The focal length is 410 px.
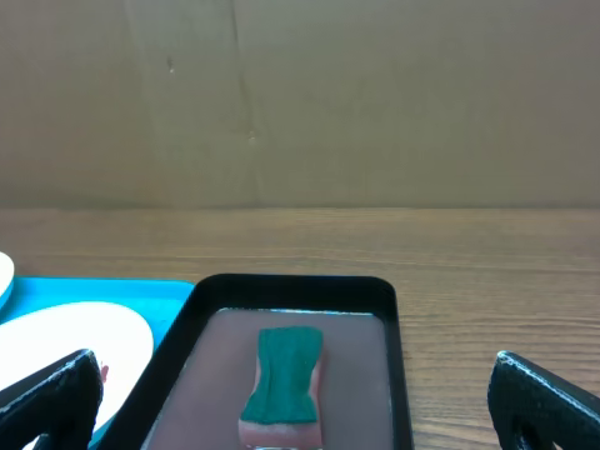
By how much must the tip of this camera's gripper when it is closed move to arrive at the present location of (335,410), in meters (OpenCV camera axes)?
(0.028, 0.101, 0.202)

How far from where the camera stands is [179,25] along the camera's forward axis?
1.759 ft

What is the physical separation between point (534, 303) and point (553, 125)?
0.26 m

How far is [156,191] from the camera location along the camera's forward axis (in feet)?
2.18

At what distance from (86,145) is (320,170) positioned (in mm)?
380

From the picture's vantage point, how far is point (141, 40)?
0.55 meters

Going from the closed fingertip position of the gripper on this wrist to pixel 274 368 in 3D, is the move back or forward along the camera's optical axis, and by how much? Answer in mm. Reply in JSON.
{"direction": "forward", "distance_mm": 211}

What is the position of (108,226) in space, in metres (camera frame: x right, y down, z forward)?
(-0.301, 0.003, 0.629)

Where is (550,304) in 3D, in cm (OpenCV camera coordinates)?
(24.1, 7.6, 39.2)

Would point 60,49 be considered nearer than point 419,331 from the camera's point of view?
No

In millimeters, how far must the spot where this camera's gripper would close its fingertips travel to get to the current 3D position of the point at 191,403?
252

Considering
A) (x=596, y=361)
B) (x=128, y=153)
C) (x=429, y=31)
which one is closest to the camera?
(x=596, y=361)

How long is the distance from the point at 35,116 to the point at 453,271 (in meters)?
0.66

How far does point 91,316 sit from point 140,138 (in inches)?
12.94

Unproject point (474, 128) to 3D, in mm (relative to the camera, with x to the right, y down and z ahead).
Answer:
(233, -130, 545)

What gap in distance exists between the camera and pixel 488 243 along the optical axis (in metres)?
0.51

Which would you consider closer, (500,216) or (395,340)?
(395,340)

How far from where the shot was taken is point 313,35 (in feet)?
1.71

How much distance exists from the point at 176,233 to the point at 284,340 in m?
0.32

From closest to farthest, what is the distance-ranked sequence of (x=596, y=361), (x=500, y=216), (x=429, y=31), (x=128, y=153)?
1. (x=596, y=361)
2. (x=429, y=31)
3. (x=500, y=216)
4. (x=128, y=153)

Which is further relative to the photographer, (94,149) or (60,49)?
(94,149)

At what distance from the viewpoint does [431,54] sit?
51.0 centimetres

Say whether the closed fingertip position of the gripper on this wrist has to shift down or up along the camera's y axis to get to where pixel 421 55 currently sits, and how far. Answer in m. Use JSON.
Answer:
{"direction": "up", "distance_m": 0.249}

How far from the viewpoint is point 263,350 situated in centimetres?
32.3

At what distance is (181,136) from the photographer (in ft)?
2.01

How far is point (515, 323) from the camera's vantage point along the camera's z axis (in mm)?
372

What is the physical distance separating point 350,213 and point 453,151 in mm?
167
